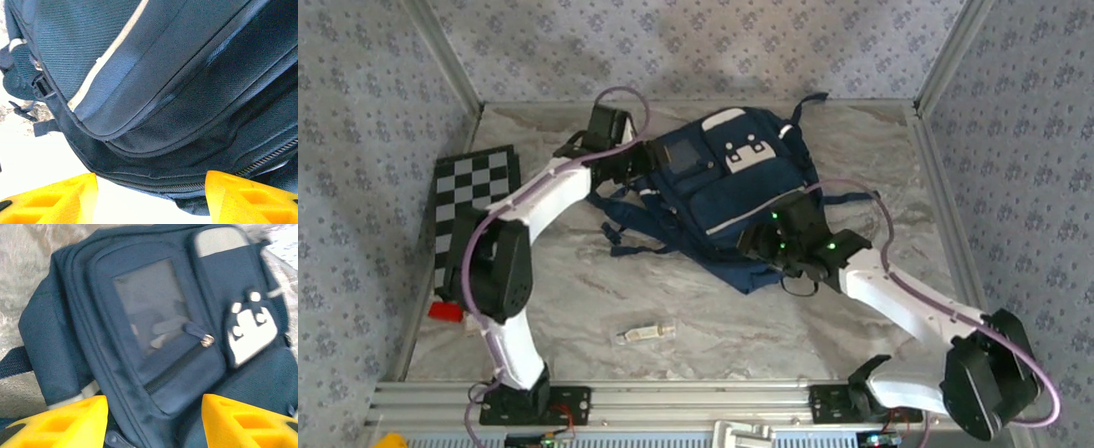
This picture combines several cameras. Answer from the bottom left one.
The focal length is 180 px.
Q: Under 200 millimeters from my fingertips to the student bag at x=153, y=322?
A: yes
